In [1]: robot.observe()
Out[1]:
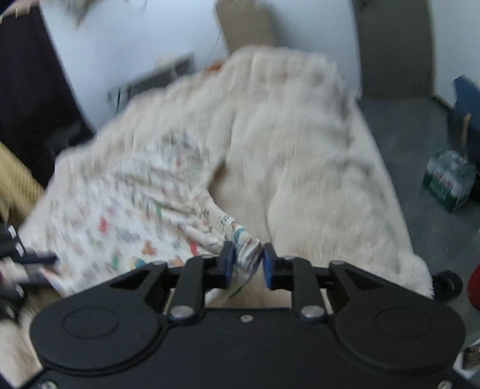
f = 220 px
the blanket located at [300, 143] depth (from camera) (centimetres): 36.3
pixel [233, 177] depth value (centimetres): 34.2
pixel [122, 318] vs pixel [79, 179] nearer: pixel [122, 318]
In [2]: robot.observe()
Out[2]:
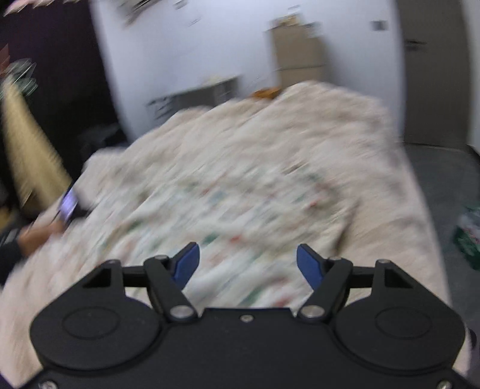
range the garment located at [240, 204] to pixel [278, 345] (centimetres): 27.6
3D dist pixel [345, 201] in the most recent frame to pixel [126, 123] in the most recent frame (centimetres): 249.2
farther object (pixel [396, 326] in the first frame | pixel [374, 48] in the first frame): pixel [374, 48] in the first frame
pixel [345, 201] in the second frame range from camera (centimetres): 34.1
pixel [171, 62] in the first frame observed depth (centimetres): 167.7
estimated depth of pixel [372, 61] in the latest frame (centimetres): 147.0
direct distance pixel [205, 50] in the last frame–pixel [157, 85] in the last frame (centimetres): 77.4
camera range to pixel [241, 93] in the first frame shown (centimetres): 59.0
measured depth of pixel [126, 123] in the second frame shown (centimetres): 213.9
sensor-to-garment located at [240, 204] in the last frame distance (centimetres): 31.9
